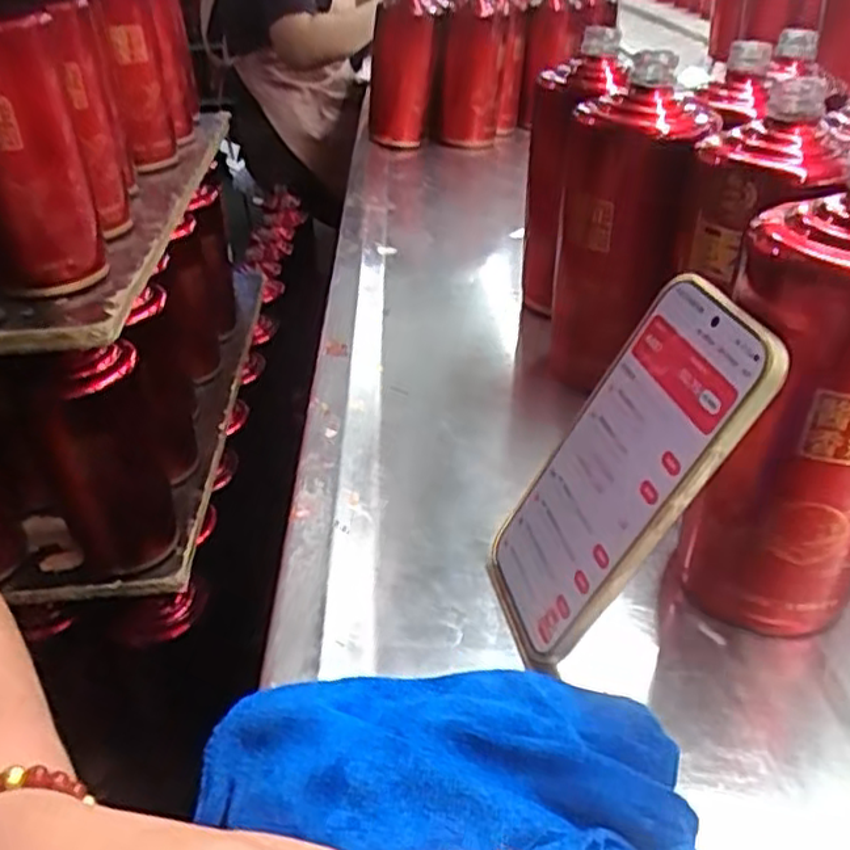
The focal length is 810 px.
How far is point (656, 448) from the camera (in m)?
0.328
